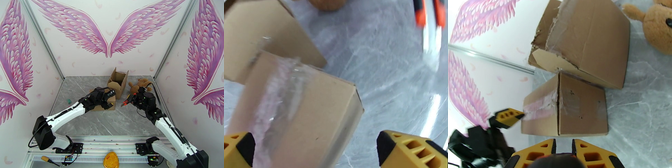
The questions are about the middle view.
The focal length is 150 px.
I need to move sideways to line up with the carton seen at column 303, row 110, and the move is 0.6 inches left.
